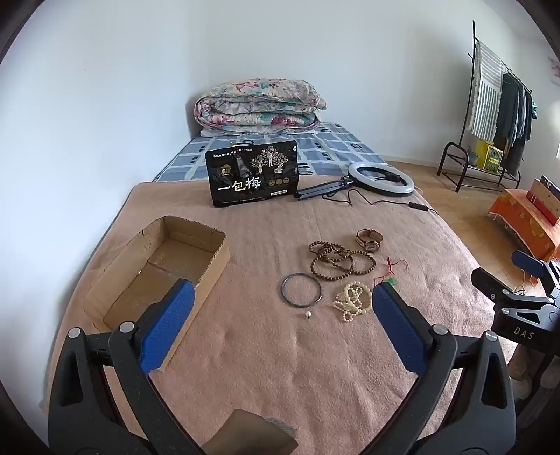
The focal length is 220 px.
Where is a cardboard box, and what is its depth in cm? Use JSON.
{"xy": [172, 248], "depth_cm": 40.4}
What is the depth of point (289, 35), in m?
1.155
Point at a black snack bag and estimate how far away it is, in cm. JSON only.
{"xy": [244, 173], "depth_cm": 52.7}
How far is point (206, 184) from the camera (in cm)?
62.0
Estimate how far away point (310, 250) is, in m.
0.415
